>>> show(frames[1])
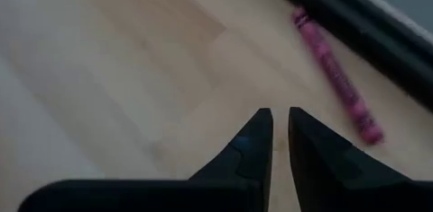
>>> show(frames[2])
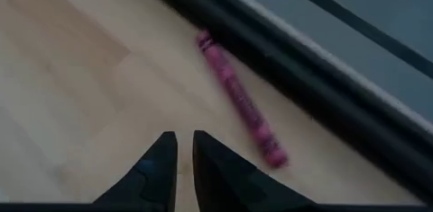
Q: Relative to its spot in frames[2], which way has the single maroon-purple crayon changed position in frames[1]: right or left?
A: right
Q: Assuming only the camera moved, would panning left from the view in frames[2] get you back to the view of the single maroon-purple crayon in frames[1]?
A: yes
